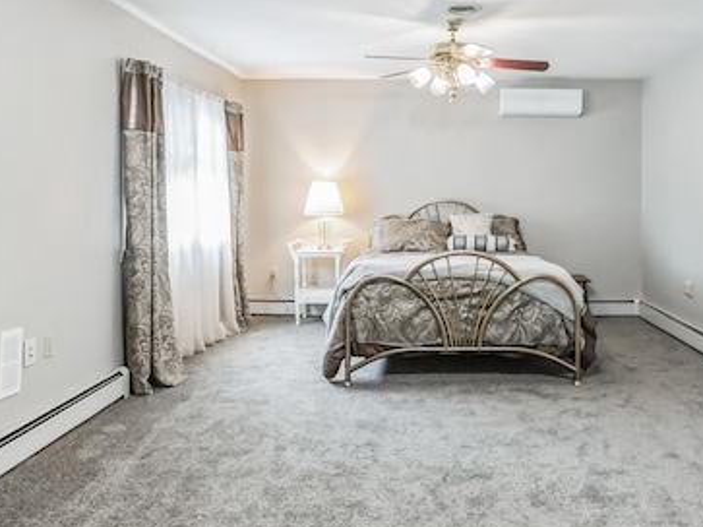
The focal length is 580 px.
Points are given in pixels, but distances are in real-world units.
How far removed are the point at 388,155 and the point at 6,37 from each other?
342 centimetres

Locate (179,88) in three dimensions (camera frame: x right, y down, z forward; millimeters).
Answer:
(-1193, -1241, 4169)

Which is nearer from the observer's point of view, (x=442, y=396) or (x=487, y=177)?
(x=442, y=396)

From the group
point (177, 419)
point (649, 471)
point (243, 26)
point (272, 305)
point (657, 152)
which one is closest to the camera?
point (649, 471)

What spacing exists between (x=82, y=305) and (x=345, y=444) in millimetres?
1605

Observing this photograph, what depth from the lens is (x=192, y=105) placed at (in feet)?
14.4

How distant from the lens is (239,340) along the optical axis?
4.90 m

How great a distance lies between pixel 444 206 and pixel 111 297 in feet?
10.1

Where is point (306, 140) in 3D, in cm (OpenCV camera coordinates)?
(-41, -119, 560)

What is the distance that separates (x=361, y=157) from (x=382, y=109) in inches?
20.0

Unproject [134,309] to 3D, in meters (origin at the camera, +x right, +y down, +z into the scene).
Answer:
(-1.25, 0.25, 3.60)

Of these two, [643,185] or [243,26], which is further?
[643,185]

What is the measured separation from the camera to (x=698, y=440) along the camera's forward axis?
8.63 ft

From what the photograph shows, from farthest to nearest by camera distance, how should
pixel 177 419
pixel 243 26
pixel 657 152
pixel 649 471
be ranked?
pixel 657 152, pixel 243 26, pixel 177 419, pixel 649 471

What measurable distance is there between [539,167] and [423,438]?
3.44 meters

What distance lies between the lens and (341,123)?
5536mm

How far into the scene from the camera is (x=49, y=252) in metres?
3.00

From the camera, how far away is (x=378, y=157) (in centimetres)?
553

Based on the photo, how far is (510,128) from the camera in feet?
17.6

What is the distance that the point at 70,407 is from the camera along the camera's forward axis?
3.11m

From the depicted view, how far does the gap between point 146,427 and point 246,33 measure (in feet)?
8.43

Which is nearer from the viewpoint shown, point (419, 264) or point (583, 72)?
point (419, 264)

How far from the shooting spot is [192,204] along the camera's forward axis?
4397mm
